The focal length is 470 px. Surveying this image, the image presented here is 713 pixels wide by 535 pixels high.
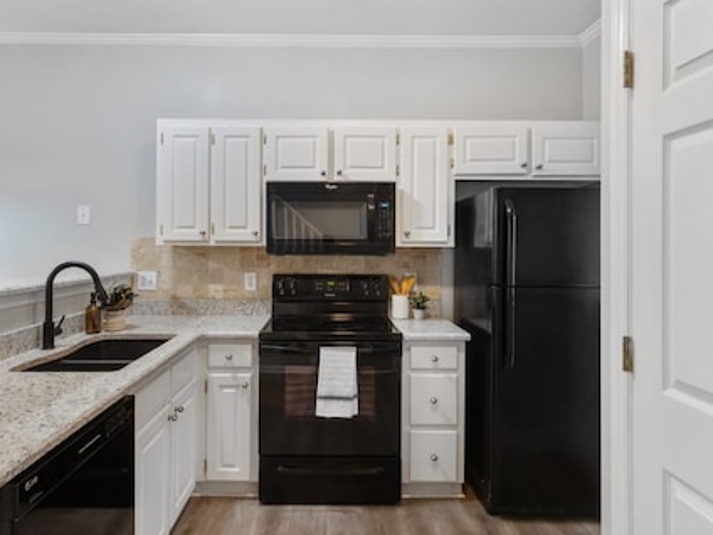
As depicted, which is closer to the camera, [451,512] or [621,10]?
[621,10]

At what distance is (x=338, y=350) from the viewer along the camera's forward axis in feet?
7.92

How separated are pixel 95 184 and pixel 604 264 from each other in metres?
2.99

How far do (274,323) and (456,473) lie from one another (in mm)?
1263

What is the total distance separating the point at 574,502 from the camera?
7.90 feet

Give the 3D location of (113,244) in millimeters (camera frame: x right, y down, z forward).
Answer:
(-1618, -152, 2994)

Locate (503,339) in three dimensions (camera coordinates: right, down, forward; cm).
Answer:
(71, 35, 234)

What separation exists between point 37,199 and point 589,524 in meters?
3.71

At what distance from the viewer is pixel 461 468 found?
8.32 ft

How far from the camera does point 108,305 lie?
2260mm

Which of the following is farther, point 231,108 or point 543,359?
point 231,108

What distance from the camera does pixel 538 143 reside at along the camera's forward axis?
2.77 meters

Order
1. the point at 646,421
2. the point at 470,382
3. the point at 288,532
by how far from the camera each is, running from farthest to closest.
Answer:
the point at 470,382
the point at 288,532
the point at 646,421

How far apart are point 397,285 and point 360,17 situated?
1643mm

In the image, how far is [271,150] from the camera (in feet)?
8.74

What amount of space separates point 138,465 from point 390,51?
2761 millimetres

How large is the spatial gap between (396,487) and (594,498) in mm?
975

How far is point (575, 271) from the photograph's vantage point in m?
2.33

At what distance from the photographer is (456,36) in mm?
3036

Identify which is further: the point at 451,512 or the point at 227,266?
the point at 227,266

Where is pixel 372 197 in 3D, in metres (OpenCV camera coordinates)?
(0.08, -0.40, 2.63)

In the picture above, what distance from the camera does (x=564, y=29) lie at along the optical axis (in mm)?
2996

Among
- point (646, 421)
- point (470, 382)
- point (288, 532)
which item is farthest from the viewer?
point (470, 382)
